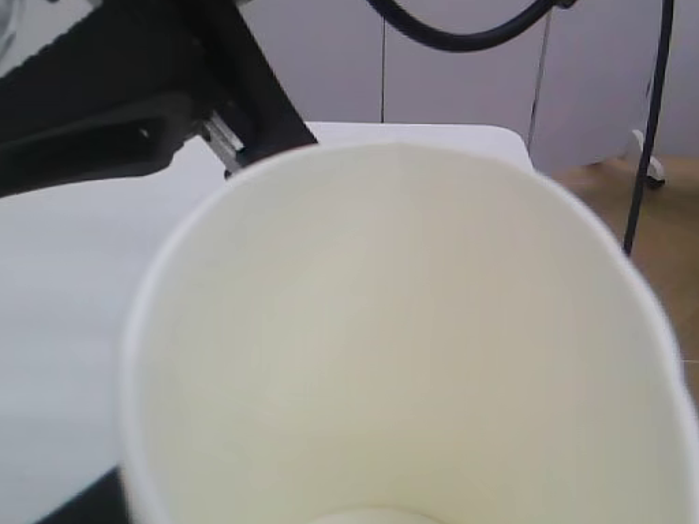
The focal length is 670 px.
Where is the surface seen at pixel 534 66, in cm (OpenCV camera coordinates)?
(53.7, -56.8, 193.4)

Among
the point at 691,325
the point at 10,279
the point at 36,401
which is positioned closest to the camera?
the point at 36,401

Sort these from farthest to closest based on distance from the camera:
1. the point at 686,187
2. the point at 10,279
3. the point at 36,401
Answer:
the point at 686,187 → the point at 10,279 → the point at 36,401

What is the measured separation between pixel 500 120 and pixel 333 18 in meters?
0.596

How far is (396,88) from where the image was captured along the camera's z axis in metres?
1.909

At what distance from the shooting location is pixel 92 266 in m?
0.384

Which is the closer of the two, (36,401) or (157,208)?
(36,401)

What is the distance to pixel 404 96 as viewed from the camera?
1930 mm

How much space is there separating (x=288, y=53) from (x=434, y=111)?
1.505 ft

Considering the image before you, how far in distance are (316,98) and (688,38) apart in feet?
3.958

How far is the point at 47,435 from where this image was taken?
0.277m

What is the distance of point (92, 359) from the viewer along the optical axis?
1.040 ft

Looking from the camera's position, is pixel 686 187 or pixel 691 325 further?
pixel 686 187

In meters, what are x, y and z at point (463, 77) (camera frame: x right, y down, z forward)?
(0.328, -0.532, 1.919)

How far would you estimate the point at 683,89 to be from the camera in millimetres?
2197

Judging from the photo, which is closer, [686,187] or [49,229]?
[49,229]

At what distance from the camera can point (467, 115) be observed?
199.5 cm

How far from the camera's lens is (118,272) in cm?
37.8

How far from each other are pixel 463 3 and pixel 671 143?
1.013m

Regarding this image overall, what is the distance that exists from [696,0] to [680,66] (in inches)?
8.02

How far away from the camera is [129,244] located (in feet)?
1.322

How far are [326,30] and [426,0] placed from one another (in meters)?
0.274

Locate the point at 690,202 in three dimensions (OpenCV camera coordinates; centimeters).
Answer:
(112.0, -19.6, 219.5)
